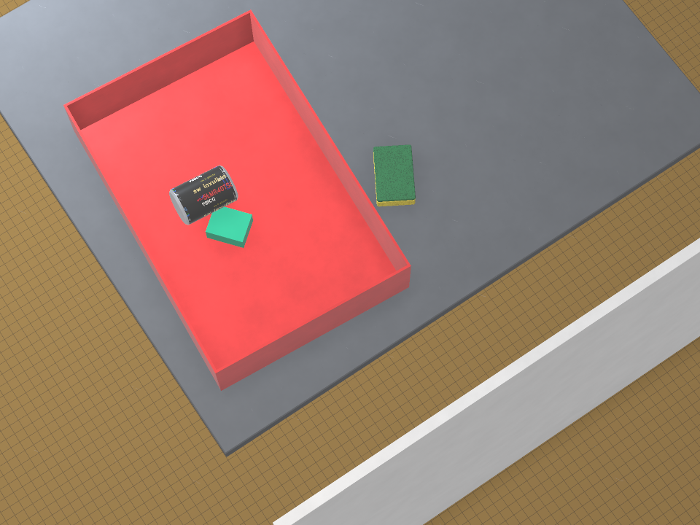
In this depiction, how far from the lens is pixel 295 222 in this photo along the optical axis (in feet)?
9.744

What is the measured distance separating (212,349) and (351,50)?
0.666 meters

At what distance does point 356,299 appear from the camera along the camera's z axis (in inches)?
110.91

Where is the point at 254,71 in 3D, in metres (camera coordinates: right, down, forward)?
(-0.187, -0.376, 3.077)

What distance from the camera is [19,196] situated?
3766mm

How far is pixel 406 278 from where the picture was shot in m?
2.872

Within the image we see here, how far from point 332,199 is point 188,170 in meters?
0.284

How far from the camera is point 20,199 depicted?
376.3 cm

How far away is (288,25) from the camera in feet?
10.216

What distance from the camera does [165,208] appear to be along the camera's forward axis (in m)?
2.982

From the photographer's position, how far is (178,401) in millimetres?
3594

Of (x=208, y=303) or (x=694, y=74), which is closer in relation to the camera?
(x=208, y=303)

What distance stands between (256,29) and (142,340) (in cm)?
94.1

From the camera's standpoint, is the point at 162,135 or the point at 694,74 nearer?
the point at 162,135

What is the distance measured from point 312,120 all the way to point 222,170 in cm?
20.0

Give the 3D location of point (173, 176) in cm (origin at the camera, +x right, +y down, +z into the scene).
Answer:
(-33.8, -16.6, 300.4)

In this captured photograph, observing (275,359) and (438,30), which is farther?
(438,30)
